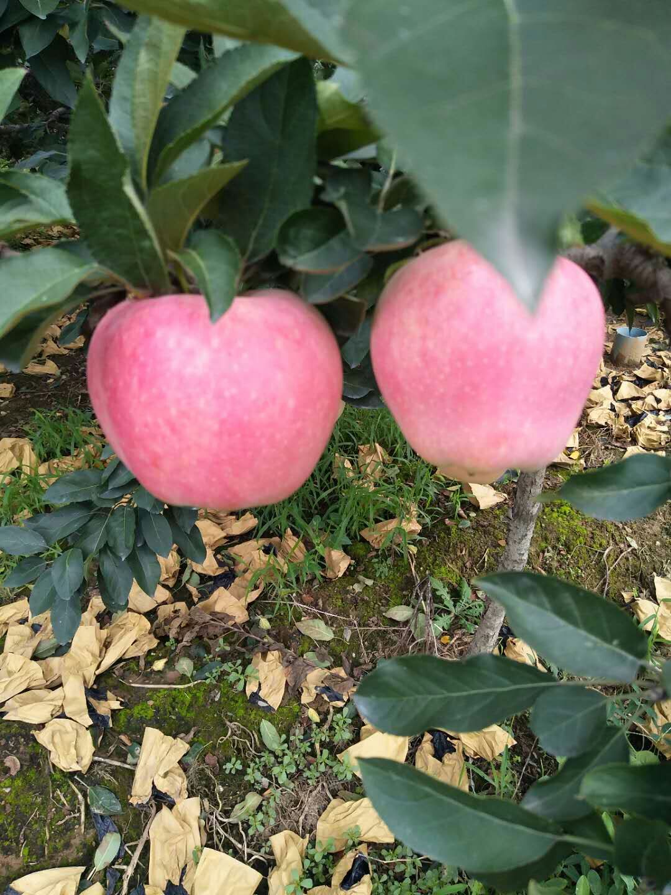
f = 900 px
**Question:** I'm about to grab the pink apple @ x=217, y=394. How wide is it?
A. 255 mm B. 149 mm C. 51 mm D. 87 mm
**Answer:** D. 87 mm

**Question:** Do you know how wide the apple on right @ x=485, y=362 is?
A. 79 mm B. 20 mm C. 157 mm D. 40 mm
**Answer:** A. 79 mm

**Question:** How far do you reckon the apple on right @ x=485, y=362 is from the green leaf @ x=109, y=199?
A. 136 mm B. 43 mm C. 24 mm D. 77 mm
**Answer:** A. 136 mm

